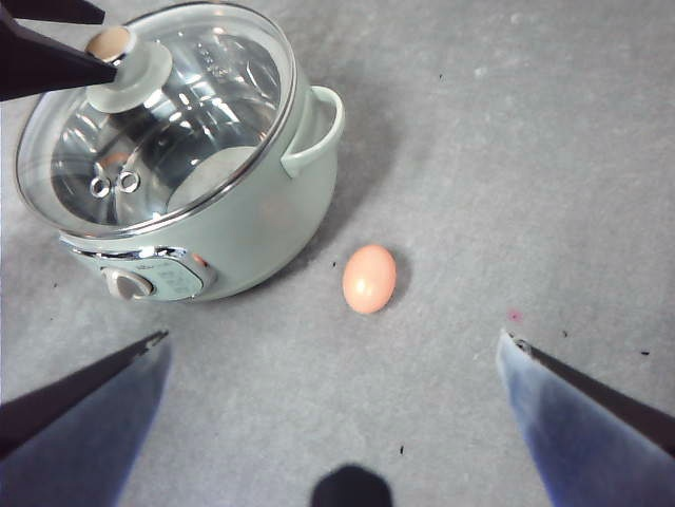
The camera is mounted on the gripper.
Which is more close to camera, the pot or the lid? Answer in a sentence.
Between the pot and the lid, the one more in the foreground is the pot.

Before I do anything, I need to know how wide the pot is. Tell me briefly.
For the pot, the width is 8.9 inches.

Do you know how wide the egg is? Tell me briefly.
The true width of the egg is 1.7 inches.

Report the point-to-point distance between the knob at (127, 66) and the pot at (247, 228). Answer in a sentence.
Taking depth into account, the knob and the pot are 5.4 inches apart.

